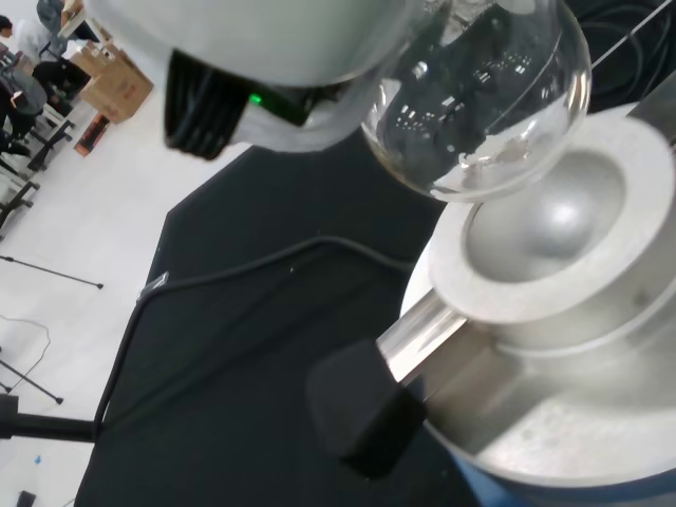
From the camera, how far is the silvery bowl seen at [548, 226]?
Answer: Around 0.20 m
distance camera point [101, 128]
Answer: Around 4.92 m
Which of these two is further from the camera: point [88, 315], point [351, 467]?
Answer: Point [88, 315]
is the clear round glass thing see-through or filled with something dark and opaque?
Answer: it's see-through, with no dark filling visible.
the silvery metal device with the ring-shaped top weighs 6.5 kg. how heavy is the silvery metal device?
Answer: 6.5 kg
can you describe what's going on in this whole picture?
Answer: a close-up, tilted view shows a round clear glass piece next to a silvery metal device with a ring-shaped top and a black-ended handle, over a black surface. a white piece of equipment with a small green light hangs in at the top. in the background there's a pale floor with people sitting on chairs and a cardboard box.
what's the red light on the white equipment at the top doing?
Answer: the light is green, not red
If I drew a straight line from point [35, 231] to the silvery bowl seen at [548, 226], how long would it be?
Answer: Around 4.70 m
